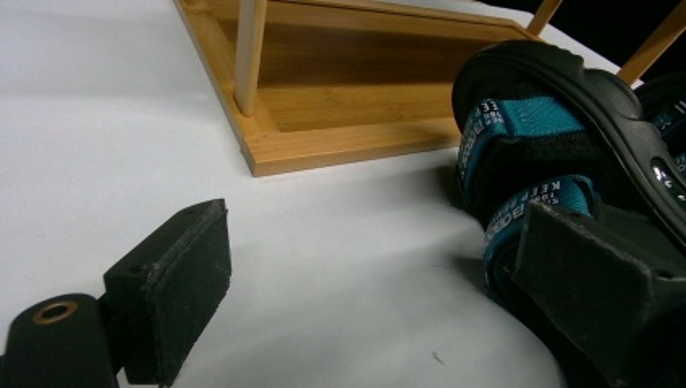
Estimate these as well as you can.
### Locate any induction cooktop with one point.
Induction cooktop not found.

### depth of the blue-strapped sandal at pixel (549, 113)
Approx. 150 mm.

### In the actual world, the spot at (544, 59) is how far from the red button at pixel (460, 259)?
Not found.

